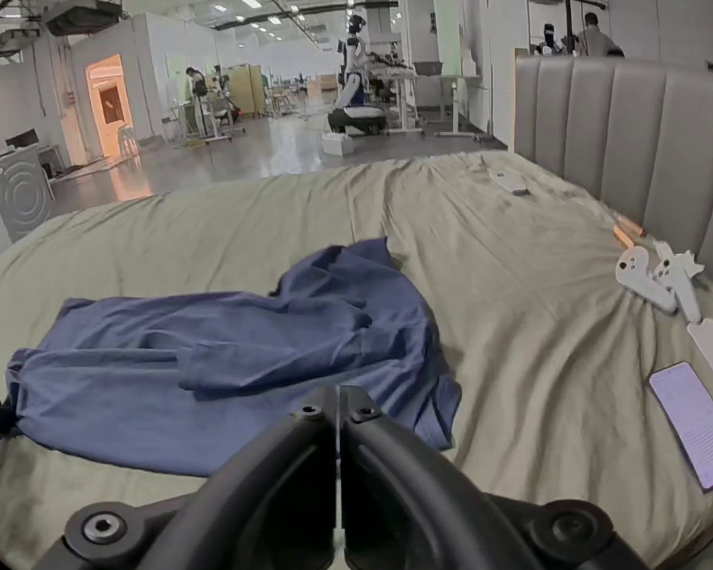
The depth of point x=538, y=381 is 1.1 ft.
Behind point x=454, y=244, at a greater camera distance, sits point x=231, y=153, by 11.3 ft.
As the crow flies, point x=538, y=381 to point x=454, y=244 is 1.0 ft.
